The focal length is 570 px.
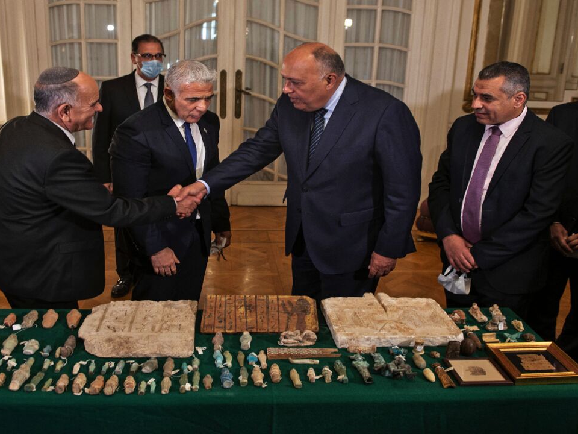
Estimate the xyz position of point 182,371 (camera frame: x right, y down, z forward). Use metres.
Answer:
(-0.35, 0.50, 1.83)

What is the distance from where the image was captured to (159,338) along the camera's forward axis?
1944mm

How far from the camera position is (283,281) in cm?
485

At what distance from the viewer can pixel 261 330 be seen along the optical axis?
2086 millimetres

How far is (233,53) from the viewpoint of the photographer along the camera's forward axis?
6.76 m

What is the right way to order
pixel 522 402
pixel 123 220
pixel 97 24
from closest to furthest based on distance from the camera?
pixel 522 402 < pixel 123 220 < pixel 97 24

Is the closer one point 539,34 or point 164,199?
point 164,199

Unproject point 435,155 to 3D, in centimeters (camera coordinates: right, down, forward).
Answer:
(183, -78, 722)

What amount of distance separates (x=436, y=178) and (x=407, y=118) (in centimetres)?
62

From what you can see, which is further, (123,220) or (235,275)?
(235,275)

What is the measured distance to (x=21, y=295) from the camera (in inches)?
92.6

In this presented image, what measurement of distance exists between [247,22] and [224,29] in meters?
0.29

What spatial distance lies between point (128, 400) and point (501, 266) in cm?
182

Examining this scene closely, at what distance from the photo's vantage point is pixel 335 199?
265 cm

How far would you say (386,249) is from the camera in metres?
2.62

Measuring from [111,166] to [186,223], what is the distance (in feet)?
1.51

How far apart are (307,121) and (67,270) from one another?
1.27 meters

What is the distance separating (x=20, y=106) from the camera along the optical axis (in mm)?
6682

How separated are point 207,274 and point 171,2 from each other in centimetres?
351

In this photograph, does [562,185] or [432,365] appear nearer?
[432,365]

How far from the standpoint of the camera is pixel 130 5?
6.54 m

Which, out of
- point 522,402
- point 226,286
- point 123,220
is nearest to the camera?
point 522,402

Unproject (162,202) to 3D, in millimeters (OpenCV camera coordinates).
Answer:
(-564, -63, 2506)
